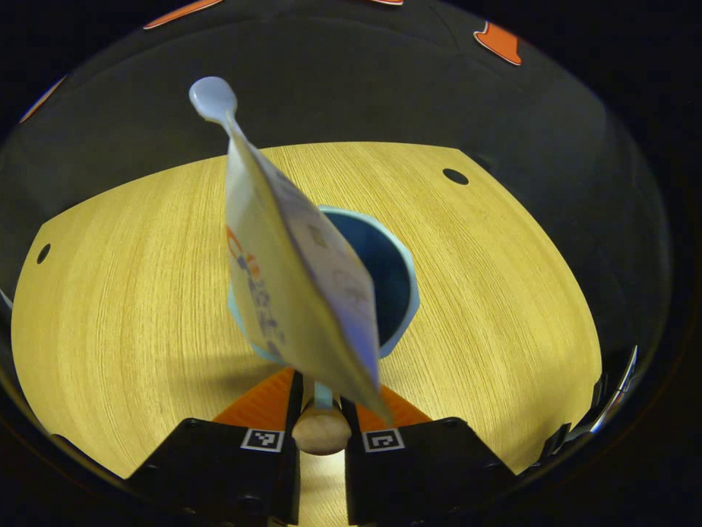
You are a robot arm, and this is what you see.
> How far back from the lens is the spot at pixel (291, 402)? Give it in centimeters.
8.7 cm
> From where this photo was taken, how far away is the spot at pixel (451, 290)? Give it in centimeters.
28.1 cm
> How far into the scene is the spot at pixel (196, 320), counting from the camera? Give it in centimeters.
21.1 cm
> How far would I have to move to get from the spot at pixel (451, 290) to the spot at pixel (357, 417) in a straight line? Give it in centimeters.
24.1 cm
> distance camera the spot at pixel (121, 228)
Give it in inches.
10.0 in
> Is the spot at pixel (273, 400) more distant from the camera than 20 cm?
No
